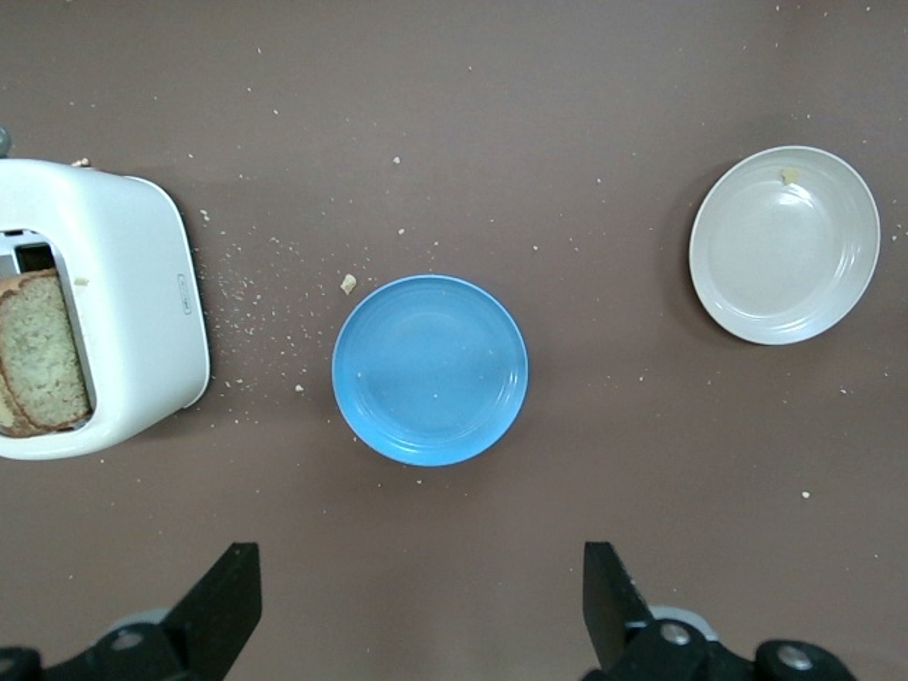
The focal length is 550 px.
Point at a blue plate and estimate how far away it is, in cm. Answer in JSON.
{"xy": [430, 369], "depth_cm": 57.5}
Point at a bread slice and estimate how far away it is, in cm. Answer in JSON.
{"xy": [43, 382], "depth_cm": 40.7}
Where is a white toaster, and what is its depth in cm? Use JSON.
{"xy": [111, 233], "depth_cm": 41.5}
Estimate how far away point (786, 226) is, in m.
0.562
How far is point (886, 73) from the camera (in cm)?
54.8
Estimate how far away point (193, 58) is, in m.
0.518
